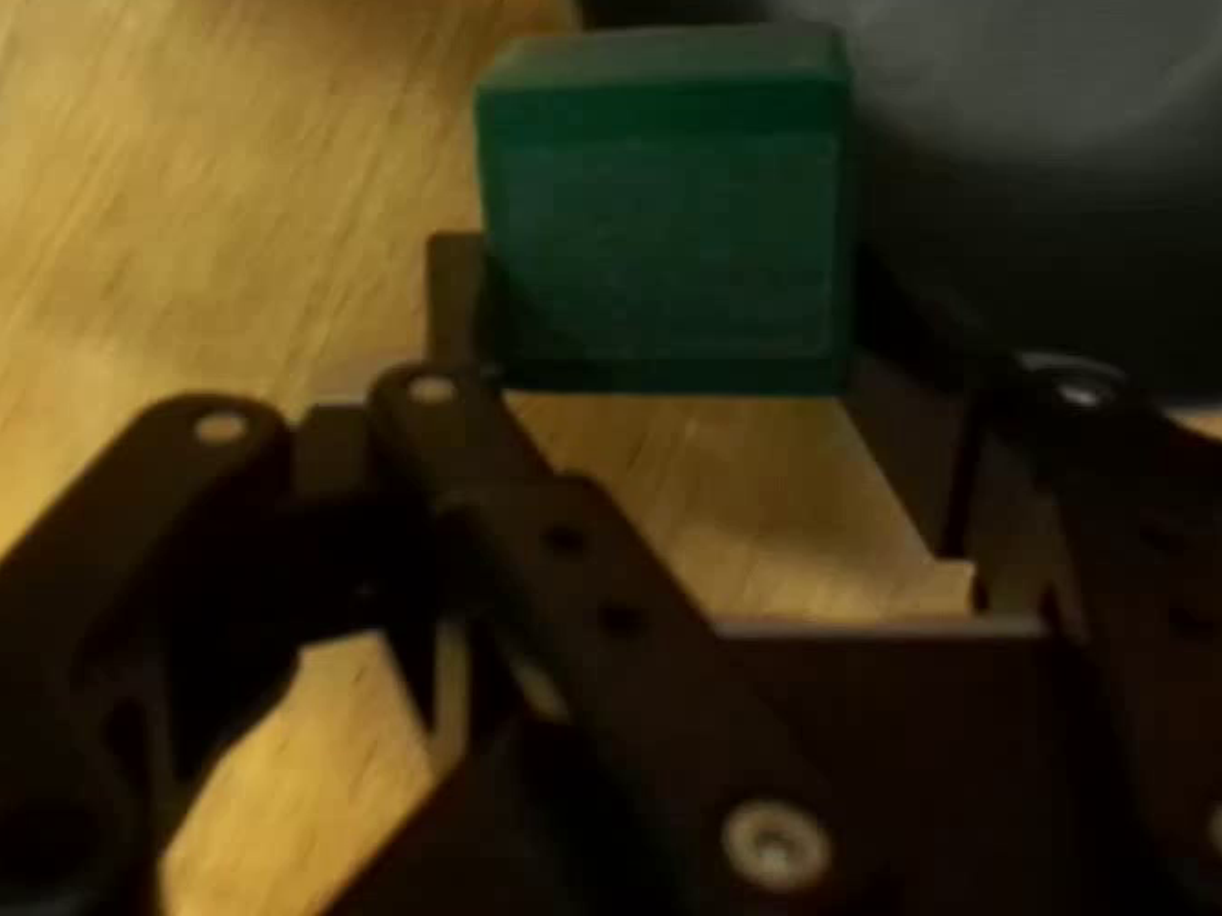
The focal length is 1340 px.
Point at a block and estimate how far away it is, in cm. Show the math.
Position in the image: (660, 130)
Edge pixels: (486, 217), (851, 207)
Size in the image = √((851 - 486)² + (217 - 207)²) = 365 px
Real size ≈ 4.1 cm
Depth = focal length × real size / size in the image = 1340 × 4.1 / 365 = 15.1 cm
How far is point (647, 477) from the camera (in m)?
0.27
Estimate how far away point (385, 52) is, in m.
0.28
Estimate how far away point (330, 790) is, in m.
0.28
